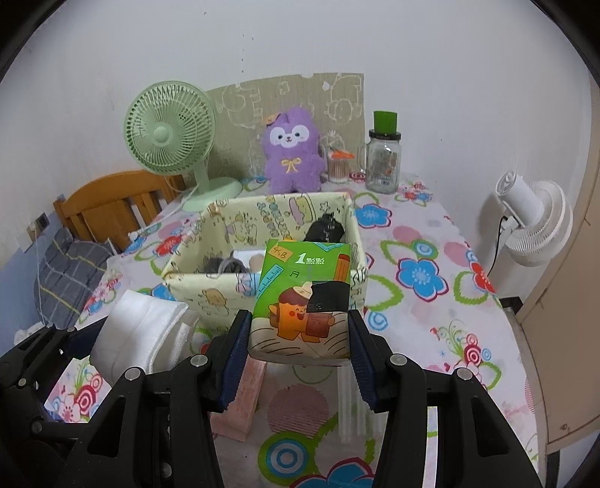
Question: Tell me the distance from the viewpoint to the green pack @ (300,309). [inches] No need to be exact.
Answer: approximately 4 inches

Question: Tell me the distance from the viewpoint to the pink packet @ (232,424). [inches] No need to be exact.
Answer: approximately 7 inches

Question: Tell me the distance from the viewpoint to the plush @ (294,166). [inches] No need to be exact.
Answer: approximately 19 inches

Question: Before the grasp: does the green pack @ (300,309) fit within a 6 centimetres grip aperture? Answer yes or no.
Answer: yes

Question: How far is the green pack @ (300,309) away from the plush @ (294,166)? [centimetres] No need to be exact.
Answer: approximately 43 centimetres

